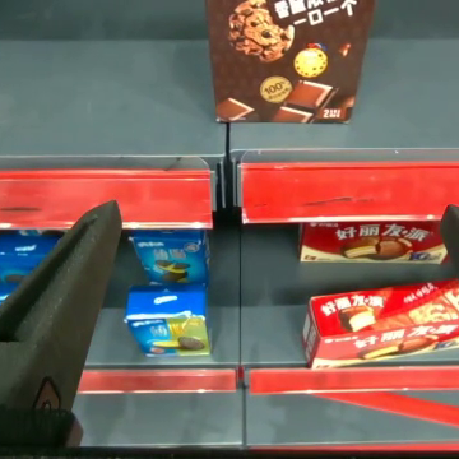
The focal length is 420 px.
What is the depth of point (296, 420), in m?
0.726
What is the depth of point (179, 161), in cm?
27.8
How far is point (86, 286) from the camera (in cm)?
9.8
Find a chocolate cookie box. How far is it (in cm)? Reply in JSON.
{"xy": [287, 58], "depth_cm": 25.7}
